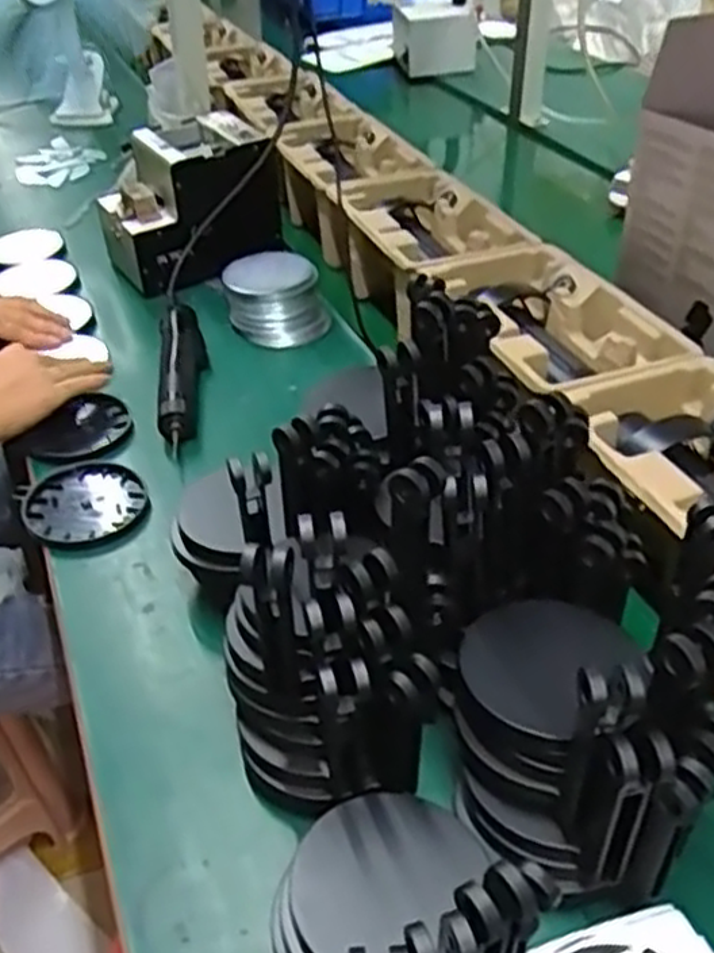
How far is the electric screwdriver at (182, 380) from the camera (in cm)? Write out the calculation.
Edges: (186, 304), (177, 458)
Physical span across the line of sight: about 15.3 cm
Span in the image = sqrt((186 - 177)^2 + (458 - 304)^2) = 154 px
Focal length: about 910 px
Distance = focal length * physical span / span in the image = 910 * 15.3 / 154 = 90.4 cm
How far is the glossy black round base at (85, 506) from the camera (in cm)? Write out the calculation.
Edges: (21, 506), (150, 506)
Physical span across the line of sight: about 10.8 cm
Span in the image = 150 - 21 = 129 px
Distance = focal length * physical span / span in the image = 910 * 10.8 / 129 = 76.2 cm
